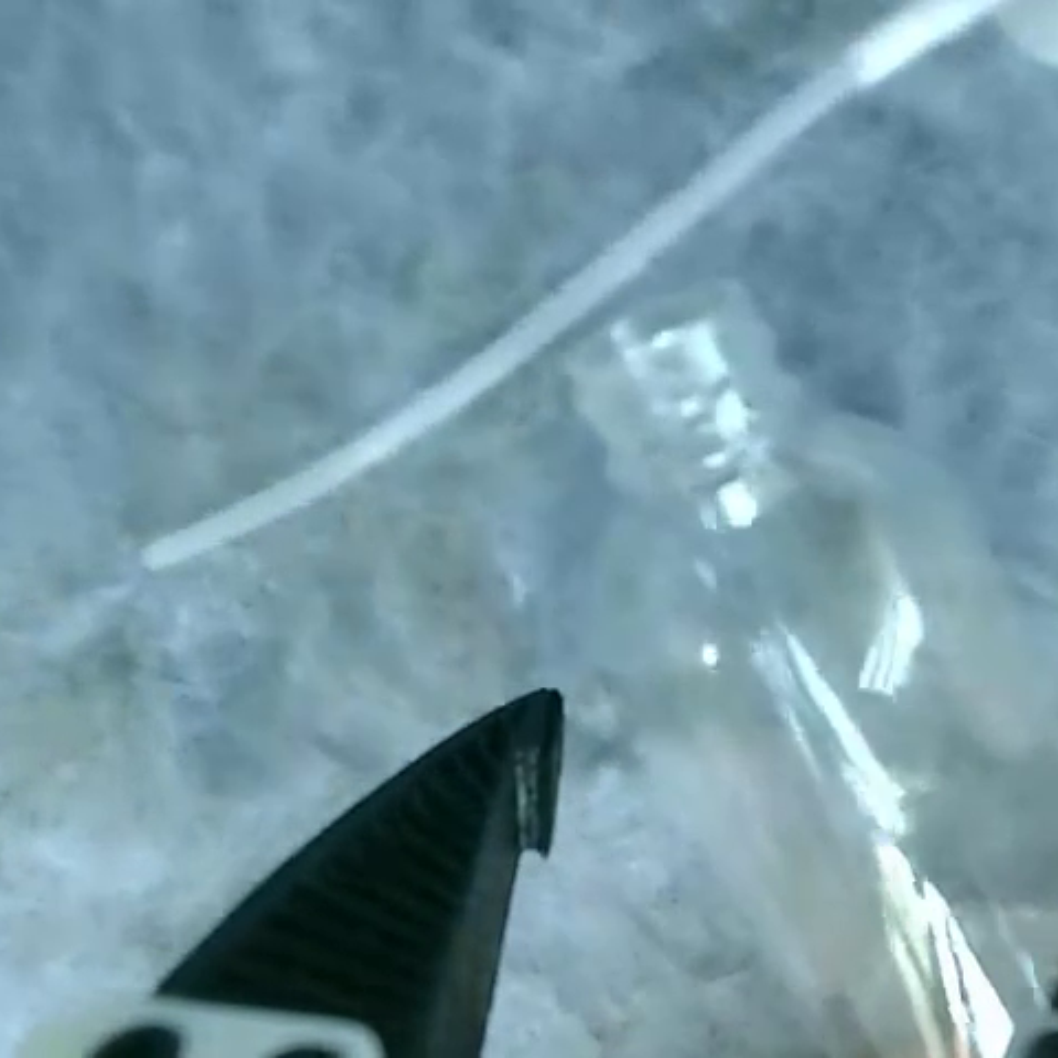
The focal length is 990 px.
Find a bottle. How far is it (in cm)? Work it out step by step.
Location: (823, 688)
Edge pixels: (641, 764), (1004, 594)
Size in pixels = sqrt((1004 - 641)^2 + (764 - 594)^2) = 401 px
Actual size: about 5.3 cm
Distance from the camera = focal length * actual size / size in pixels = 990 * 5.3 / 401 = 13.1 cm
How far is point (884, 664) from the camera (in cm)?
13.3
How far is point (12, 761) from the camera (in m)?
0.119
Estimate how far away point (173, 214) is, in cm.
9.8
